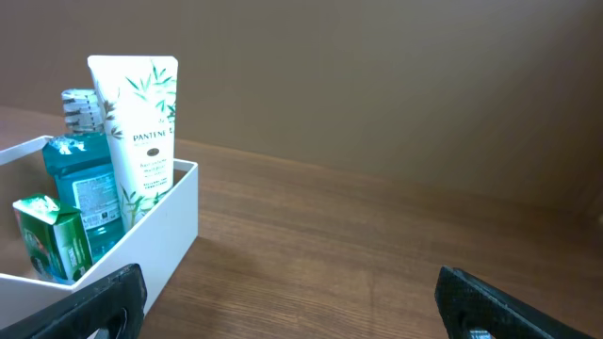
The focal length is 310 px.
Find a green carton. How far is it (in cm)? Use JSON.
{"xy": [51, 226], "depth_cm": 23.9}
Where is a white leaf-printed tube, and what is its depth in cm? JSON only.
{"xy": [135, 79], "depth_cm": 26.3}
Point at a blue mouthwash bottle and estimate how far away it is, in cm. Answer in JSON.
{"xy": [76, 151], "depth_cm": 27.3}
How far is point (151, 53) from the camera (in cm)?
58.3
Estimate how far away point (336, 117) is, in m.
0.590
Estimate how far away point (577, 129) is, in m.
0.543
